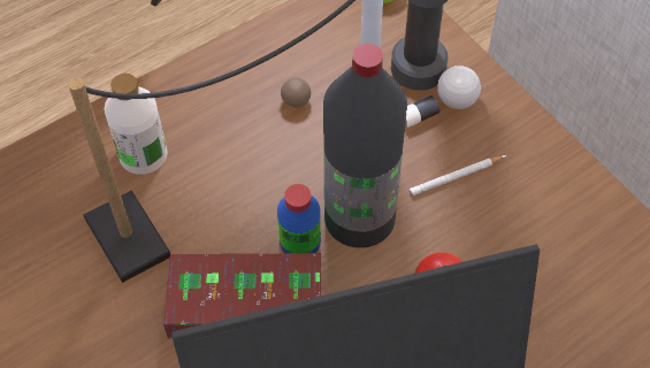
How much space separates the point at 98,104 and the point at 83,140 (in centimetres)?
6.0

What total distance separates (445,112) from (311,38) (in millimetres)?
219

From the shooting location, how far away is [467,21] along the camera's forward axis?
2.641 m

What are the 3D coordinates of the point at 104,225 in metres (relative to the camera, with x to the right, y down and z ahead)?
(-0.263, 0.050, 1.231)

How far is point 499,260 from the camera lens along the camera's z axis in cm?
96.8

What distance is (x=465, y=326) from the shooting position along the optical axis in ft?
3.373

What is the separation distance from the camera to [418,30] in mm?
1276

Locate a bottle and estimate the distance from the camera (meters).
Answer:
(362, 150), 1.052 meters

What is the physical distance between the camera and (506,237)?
1.236m

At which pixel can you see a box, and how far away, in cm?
(236, 285), 116.1 cm

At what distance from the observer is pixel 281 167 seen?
129.2 centimetres

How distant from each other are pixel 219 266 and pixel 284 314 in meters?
0.248

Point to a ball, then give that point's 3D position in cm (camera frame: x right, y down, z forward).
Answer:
(296, 92), at (-3.7, -11.8, 131.1)

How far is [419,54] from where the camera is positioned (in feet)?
4.313

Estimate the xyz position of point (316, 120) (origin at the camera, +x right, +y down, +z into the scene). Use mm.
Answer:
(-10, -84, 1332)

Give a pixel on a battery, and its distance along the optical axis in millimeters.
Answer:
(421, 110), 1310 millimeters

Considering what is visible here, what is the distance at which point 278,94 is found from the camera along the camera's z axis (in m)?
1.354
